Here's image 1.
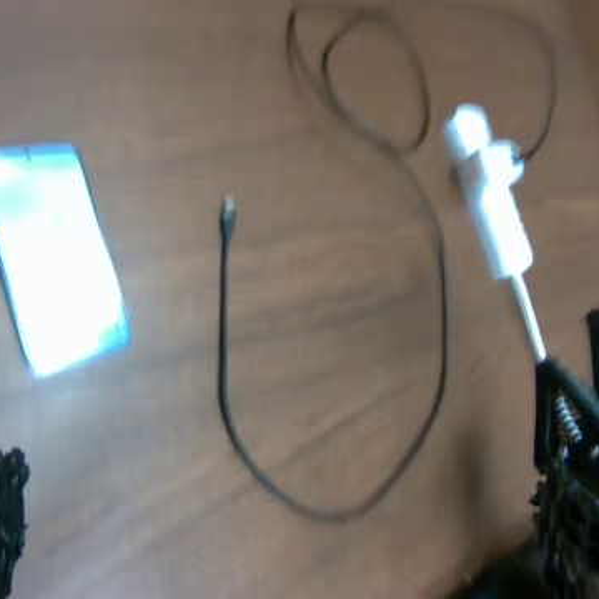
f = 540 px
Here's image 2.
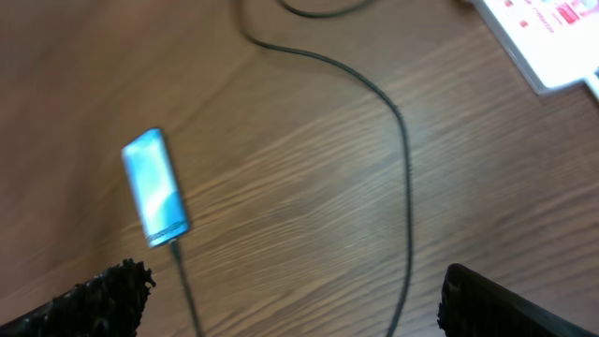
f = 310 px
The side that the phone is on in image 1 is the left.
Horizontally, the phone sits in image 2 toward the left.
